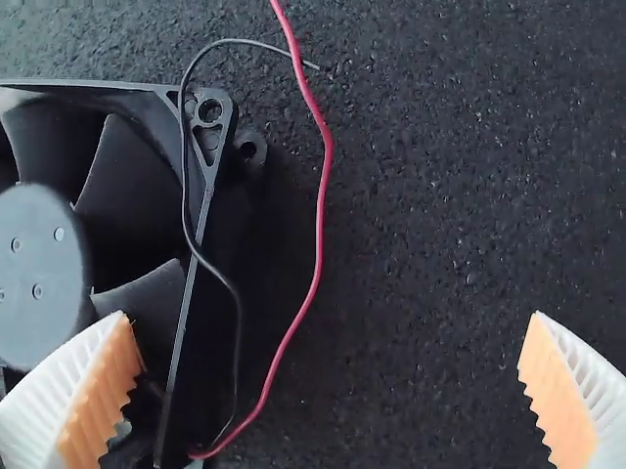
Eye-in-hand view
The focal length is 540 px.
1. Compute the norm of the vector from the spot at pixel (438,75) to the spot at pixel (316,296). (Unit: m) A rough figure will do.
0.06 m
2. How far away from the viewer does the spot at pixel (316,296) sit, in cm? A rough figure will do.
12 cm
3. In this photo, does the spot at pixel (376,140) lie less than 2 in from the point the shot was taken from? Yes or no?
no
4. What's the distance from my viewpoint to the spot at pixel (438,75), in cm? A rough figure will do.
12 cm
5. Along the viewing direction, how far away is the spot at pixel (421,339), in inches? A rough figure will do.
5 in
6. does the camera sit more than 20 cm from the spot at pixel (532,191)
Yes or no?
no
